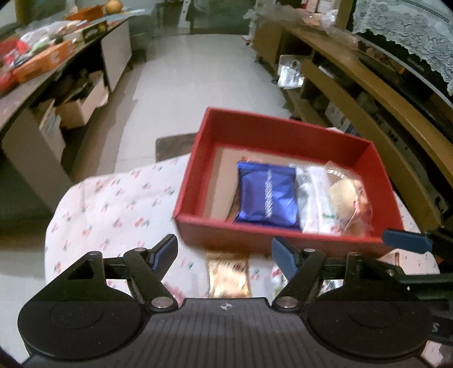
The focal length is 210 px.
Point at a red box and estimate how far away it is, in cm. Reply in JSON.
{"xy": [224, 128], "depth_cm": 31.7}
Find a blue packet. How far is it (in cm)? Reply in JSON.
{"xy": [268, 201], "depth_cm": 23.6}
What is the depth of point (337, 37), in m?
0.66
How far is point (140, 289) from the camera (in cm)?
6.6
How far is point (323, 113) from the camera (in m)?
0.73
